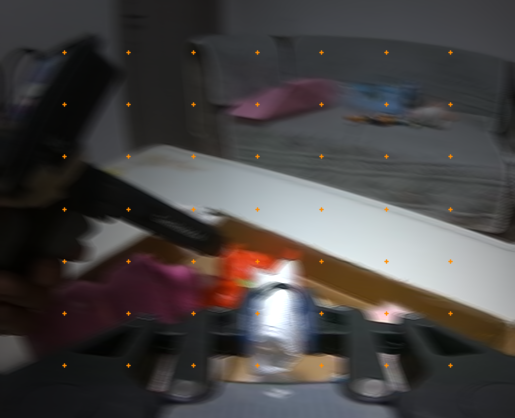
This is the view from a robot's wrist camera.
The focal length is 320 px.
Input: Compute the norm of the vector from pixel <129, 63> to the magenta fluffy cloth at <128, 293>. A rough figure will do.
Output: ~174cm
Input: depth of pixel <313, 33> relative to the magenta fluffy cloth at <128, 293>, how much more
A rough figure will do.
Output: ~142cm
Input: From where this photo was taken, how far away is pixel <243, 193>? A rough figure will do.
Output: ~48cm
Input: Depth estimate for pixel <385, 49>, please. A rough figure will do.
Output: ~135cm
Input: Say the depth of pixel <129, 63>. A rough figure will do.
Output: ~156cm
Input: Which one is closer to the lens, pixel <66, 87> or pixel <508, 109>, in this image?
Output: pixel <66, 87>
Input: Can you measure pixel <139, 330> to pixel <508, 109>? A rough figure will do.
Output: ~156cm
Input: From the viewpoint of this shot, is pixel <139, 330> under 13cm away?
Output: yes
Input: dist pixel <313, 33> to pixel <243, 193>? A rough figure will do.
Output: ~154cm
